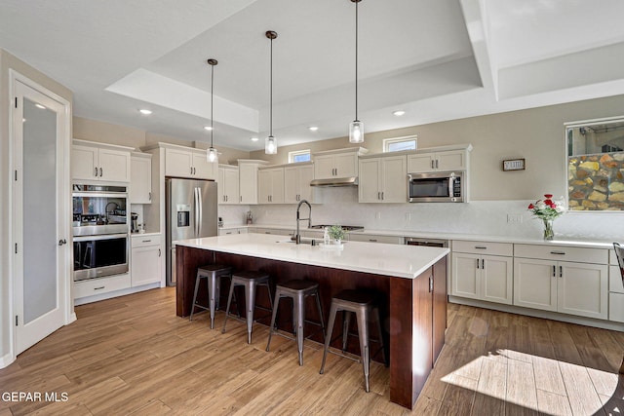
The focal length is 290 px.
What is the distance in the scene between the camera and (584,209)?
359cm

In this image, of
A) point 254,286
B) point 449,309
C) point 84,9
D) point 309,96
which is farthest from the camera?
point 309,96

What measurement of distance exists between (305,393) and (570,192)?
3.95 m

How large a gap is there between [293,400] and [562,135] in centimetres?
426

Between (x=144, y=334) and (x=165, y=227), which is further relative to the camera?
(x=165, y=227)

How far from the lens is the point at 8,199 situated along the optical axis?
98.4 inches

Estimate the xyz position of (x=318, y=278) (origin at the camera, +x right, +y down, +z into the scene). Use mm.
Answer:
(60, 664, 2779)

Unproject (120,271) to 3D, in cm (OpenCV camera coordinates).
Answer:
(-277, 92, 425)

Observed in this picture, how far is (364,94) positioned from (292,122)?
124 cm

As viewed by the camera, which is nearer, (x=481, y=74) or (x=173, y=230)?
(x=481, y=74)

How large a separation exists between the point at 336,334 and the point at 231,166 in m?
4.44

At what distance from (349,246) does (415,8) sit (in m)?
2.18

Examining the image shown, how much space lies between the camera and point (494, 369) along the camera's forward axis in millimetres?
2348

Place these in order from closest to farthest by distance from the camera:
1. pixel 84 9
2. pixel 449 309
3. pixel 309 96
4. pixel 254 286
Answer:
pixel 84 9 → pixel 254 286 → pixel 449 309 → pixel 309 96

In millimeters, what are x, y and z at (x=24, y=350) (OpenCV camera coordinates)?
(-2592, 1285, 2652)

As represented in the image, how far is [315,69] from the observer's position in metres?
3.59

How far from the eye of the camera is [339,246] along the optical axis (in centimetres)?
292

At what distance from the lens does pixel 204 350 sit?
2680mm

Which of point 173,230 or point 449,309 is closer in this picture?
point 449,309

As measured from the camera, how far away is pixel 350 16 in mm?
2561

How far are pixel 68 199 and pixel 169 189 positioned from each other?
1.61 m

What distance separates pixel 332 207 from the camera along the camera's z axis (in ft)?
18.5

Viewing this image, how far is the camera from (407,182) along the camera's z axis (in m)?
4.51
